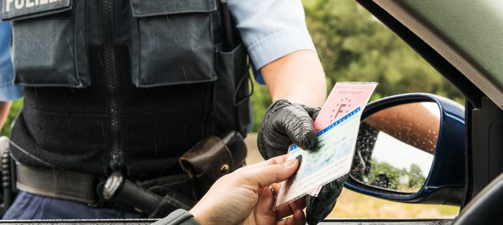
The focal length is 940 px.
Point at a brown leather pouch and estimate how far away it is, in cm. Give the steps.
Pixel: (213, 160)
Opposite edges: (189, 176), (242, 138)
Size in pixels = √((242 - 189)² + (176 - 138)²) = 65 px
Physical size ≈ 12.0 cm
Distance from the camera = focal length × physical size / size in pixels = 940 × 12.0 / 65 = 173.5 cm
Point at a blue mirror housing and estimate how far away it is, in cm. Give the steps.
Pixel: (443, 155)
Opposite edges: (424, 202), (434, 96)
Size in pixels = √((434 - 424)² + (202 - 96)²) = 106 px
Physical size ≈ 13.9 cm
Distance from the camera = focal length × physical size / size in pixels = 940 × 13.9 / 106 = 123.3 cm
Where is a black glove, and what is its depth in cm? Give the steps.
Pixel: (286, 128)
Opposite edges: (257, 145), (319, 109)
Size in pixels = √((319 - 257)² + (145 - 109)²) = 72 px
Physical size ≈ 10.2 cm
Distance from the camera = focal length × physical size / size in pixels = 940 × 10.2 / 72 = 133.2 cm
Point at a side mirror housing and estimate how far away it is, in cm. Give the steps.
Pixel: (411, 150)
Opposite edges: (352, 165), (464, 137)
Size in pixels = √((464 - 352)² + (165 - 137)²) = 115 px
Physical size ≈ 16.7 cm
Distance from the camera = focal length × physical size / size in pixels = 940 × 16.7 / 115 = 136.5 cm
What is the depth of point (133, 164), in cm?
167.8
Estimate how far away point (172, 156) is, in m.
1.713
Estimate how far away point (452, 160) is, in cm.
122.5
